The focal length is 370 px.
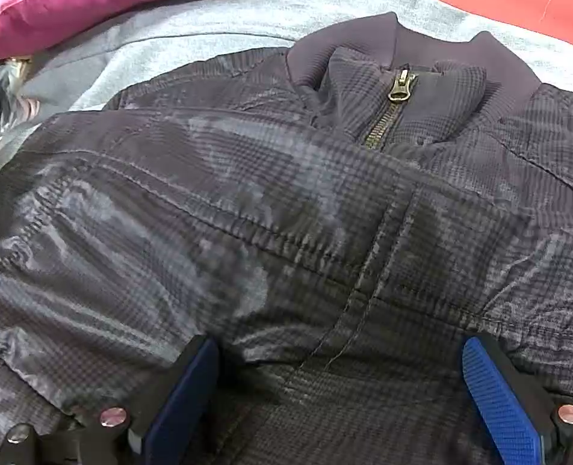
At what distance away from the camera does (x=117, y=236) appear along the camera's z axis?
0.130 metres

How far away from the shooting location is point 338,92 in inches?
7.26

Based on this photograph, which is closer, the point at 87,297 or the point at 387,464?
the point at 387,464

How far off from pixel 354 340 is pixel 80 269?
0.343 ft

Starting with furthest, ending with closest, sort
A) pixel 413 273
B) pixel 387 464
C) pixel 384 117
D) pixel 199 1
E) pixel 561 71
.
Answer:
pixel 199 1 > pixel 561 71 > pixel 384 117 > pixel 413 273 > pixel 387 464

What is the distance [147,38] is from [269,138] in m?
0.286

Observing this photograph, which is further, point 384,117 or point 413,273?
point 384,117

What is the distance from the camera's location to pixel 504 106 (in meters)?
0.154

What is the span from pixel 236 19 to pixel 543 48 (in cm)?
29.1

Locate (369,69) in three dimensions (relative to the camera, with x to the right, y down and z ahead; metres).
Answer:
(0.045, -0.094, 0.194)

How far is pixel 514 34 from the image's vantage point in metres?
0.276

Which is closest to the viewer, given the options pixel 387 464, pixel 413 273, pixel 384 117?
pixel 387 464

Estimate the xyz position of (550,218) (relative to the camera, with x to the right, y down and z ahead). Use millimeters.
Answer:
(91, -5, 104)

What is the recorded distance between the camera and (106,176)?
145 millimetres

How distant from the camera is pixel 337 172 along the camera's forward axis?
0.372 feet

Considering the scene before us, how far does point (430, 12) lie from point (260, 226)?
1.043 ft

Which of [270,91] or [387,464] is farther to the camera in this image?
[270,91]

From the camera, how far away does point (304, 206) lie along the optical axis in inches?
4.41

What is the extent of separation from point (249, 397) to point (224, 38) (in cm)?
28.5

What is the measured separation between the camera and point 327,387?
102mm

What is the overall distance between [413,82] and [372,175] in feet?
0.331

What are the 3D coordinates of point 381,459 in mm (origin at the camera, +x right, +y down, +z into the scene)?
(23, 60, 82)

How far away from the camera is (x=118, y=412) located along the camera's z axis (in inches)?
2.72
